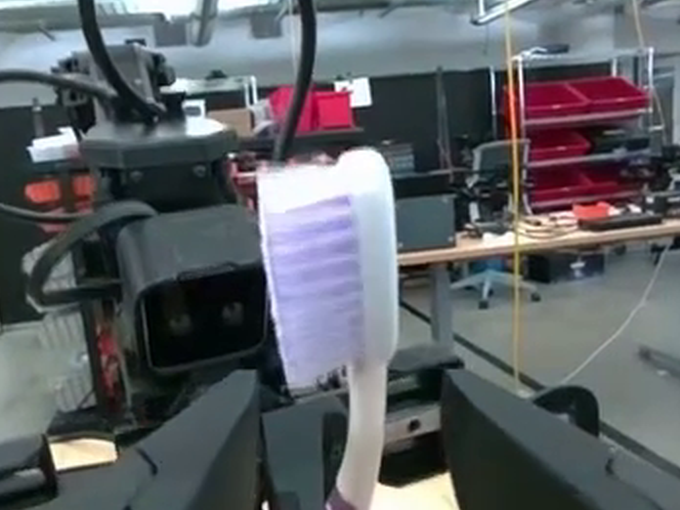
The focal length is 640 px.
Q: Which is further into the scene, the surface at 178,260 or the surface at 278,20? Tell me briefly.
A: The surface at 278,20, by depth.
Q: depth from camera for the surface at 446,133
Use m. Tell me briefly.
A: 5.24 m or so.
Q: Which of the surface at 118,221 or the surface at 383,126 is the shorter distance from the camera? Answer in a sentence.
A: The surface at 118,221 sits closer.
Q: What's the as-the-crow-flies distance from the surface at 178,260 to the surface at 383,126? Use m. Tell me briefly.
A: About 5.14 m apart.
